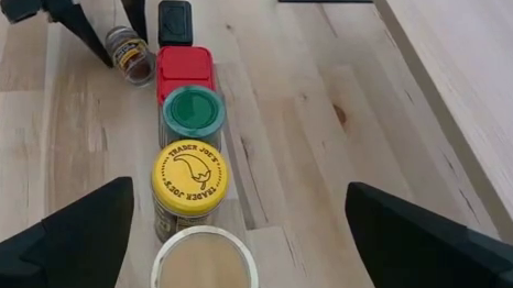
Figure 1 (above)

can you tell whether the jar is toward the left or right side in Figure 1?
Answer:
left
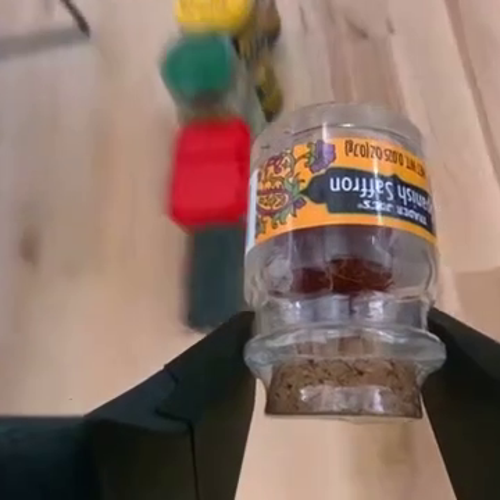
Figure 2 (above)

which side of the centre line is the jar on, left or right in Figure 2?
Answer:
right
